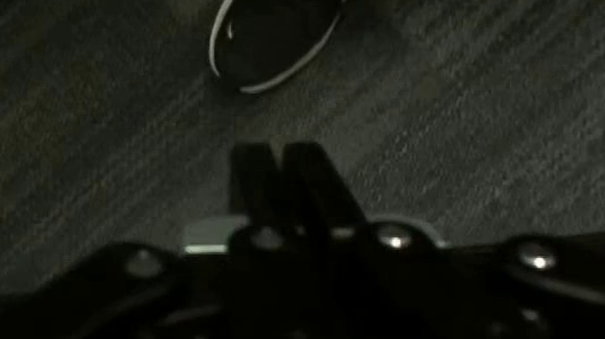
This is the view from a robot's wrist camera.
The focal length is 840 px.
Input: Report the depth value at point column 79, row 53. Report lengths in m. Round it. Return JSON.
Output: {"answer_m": 0.98}
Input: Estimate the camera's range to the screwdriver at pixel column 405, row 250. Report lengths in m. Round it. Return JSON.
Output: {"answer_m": null}
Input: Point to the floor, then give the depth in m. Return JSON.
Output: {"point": [60, 113], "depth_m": 0.98}
